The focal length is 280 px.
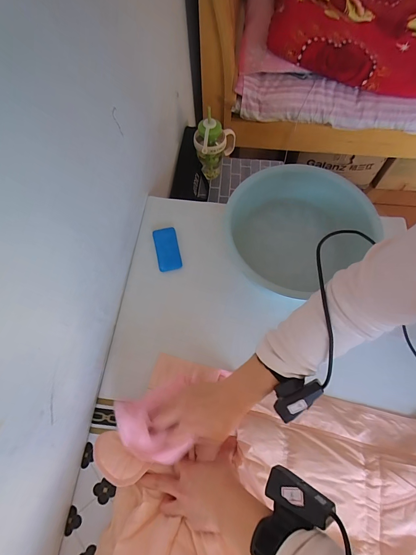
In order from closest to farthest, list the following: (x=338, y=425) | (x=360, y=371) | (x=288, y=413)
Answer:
1. (x=288, y=413)
2. (x=338, y=425)
3. (x=360, y=371)

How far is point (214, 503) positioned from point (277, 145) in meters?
1.324

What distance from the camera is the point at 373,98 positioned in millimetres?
1127

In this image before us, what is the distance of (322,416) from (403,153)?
4.325 ft

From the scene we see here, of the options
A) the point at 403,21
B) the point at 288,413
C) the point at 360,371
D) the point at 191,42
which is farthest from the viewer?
the point at 403,21

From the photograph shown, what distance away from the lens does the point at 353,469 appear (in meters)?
0.435

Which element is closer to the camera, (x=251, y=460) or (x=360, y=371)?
(x=251, y=460)

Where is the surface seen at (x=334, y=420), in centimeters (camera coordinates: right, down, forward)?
(21.0, 23.6, 46.9)

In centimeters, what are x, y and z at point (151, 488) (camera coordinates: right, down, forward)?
(-8.4, 31.6, 43.2)

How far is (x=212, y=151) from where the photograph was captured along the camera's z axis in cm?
89.0

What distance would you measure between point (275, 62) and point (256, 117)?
19.6 cm

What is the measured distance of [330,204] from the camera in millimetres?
597

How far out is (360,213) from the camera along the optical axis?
0.595m

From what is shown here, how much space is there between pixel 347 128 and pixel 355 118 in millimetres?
44

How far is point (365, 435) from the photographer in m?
0.463

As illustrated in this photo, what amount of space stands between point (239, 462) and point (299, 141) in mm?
1259

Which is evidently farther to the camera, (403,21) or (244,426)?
(403,21)

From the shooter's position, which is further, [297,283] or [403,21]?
[403,21]

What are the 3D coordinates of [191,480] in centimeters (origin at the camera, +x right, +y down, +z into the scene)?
(-2.2, 28.3, 40.2)

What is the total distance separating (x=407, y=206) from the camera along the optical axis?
5.064 feet

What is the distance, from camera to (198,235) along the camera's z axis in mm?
623

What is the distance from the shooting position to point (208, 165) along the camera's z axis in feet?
3.277

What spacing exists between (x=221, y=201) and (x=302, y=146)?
57.0 cm
